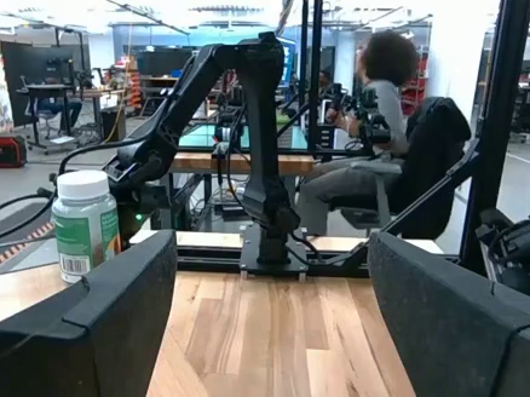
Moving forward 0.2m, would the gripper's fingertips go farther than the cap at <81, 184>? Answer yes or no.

no

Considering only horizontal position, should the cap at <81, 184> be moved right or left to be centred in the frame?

right

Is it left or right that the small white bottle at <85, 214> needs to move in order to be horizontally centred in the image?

right

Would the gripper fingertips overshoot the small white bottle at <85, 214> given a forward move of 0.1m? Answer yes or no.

no

